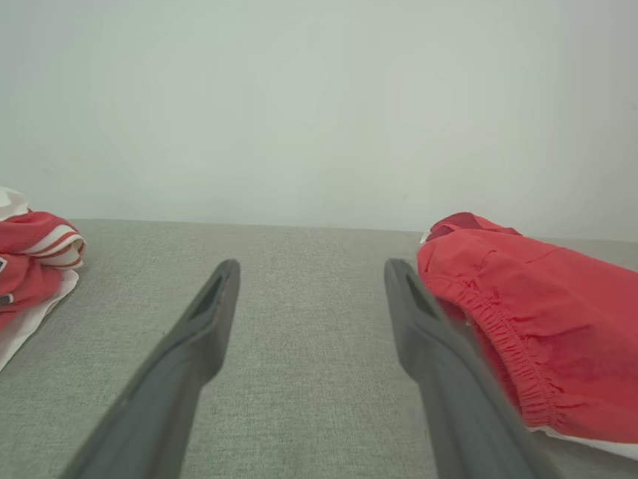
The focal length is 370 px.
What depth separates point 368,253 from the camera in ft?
1.360

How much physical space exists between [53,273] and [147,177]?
34.3 cm

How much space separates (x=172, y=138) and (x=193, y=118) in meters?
0.047

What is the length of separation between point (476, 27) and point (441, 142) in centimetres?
17.4

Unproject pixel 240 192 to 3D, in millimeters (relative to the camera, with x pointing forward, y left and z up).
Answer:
(620, 133, 79)

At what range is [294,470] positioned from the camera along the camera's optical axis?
18.8cm

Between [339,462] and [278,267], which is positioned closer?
[339,462]

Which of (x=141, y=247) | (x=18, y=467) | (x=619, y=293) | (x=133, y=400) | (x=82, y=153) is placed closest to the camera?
(x=133, y=400)

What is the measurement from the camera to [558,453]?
0.703 ft

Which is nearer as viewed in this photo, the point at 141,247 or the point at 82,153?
the point at 141,247

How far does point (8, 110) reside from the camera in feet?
1.727

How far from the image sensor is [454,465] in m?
0.063

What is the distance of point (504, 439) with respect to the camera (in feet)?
0.195

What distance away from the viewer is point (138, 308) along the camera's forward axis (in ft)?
0.932

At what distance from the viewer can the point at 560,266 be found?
28.5 cm

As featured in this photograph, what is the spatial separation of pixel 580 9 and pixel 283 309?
2.204 ft

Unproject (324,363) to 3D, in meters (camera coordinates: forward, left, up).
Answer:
(0.252, -0.004, -0.088)

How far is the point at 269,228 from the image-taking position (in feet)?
1.483

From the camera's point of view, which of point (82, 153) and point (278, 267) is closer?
point (278, 267)

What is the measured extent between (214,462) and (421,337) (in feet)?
0.537

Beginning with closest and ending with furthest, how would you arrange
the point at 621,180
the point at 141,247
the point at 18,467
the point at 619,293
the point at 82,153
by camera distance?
1. the point at 18,467
2. the point at 619,293
3. the point at 141,247
4. the point at 82,153
5. the point at 621,180

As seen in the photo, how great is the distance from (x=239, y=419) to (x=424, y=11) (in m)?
0.600

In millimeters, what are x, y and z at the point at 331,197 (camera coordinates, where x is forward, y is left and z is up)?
(645, -22, 74)
